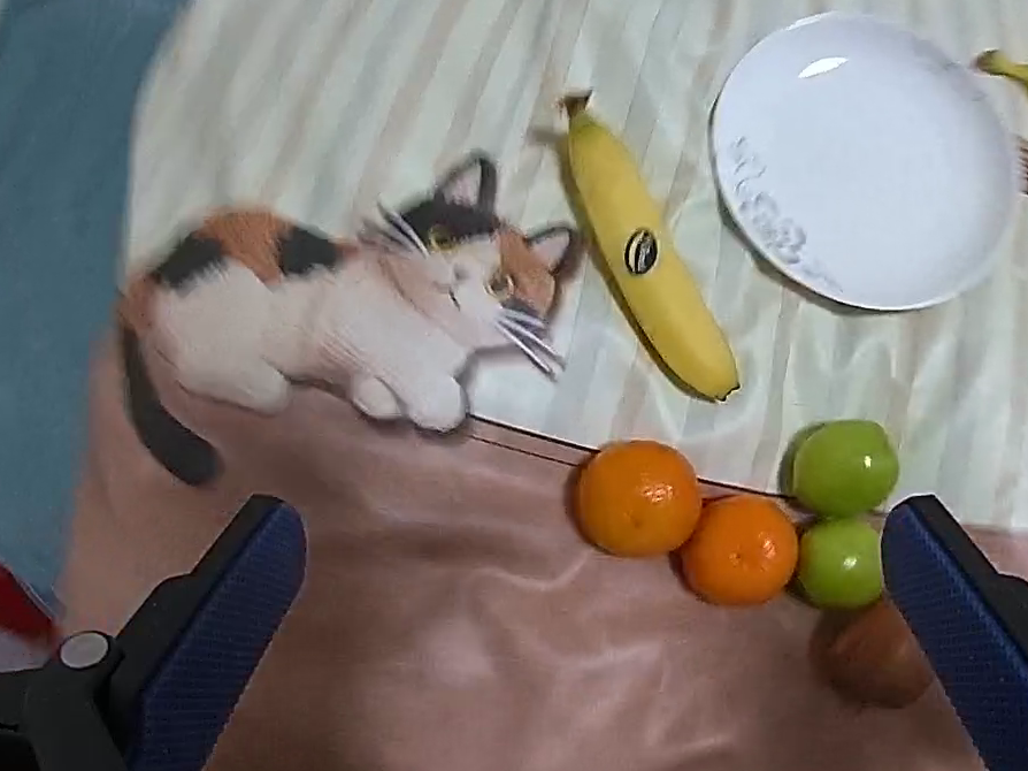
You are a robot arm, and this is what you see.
Can you estimate how far the orange at (x=639, y=490) is from the white plate at (x=862, y=158)? Give it in inches. Tell me briefly.
About 9.2 inches apart.

Any idea how wide the orange at (x=639, y=490) is? Give it in inches. Tell me briefly.
About 2.5 inches.

How do the white plate and the orange at (x=639, y=490) compare, which is closer to the camera? Answer in a sentence.
The orange is closest.

camera to the apple at (x=837, y=558) distance pls
Give it in inches. Tell me briefly.
Close to 13.3 inches.

